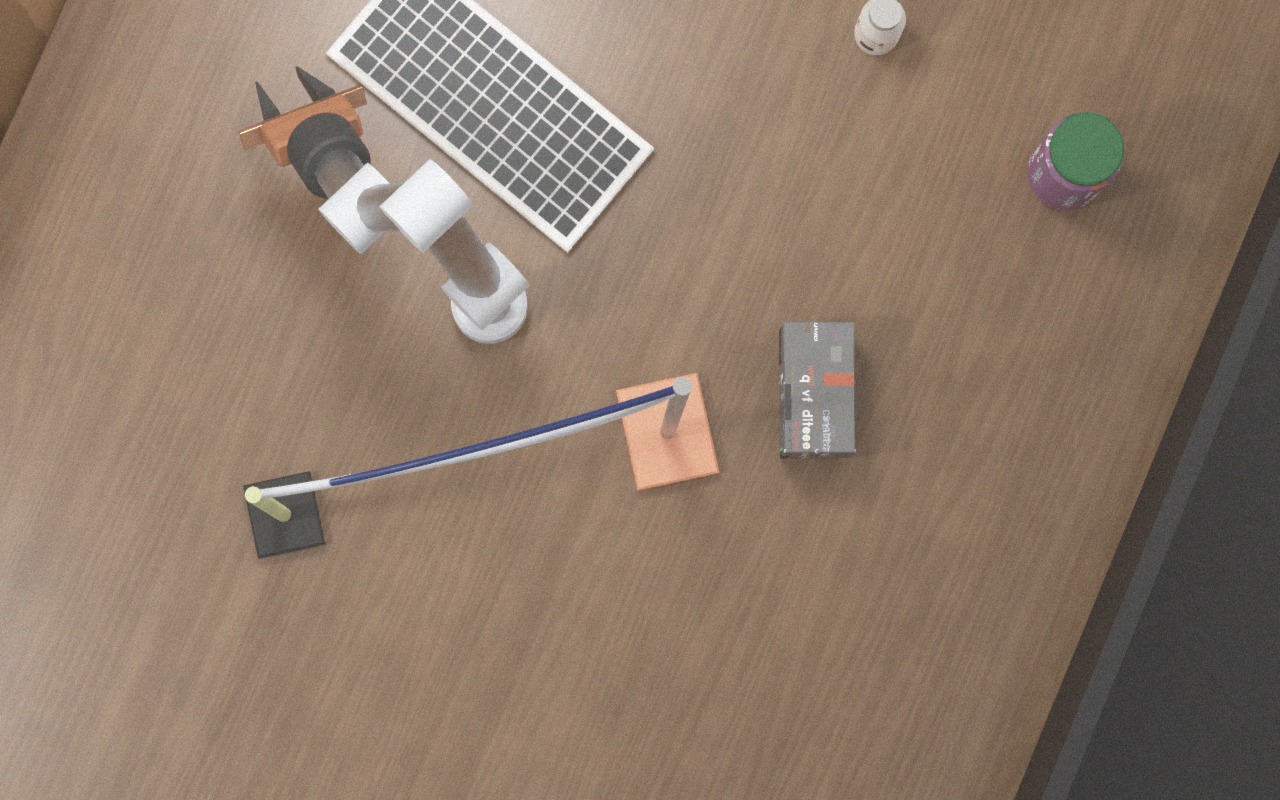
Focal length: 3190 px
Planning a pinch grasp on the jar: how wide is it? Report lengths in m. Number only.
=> 0.07
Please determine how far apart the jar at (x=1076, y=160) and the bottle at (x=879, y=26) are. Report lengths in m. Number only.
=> 0.23
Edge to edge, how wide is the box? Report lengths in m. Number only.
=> 0.07
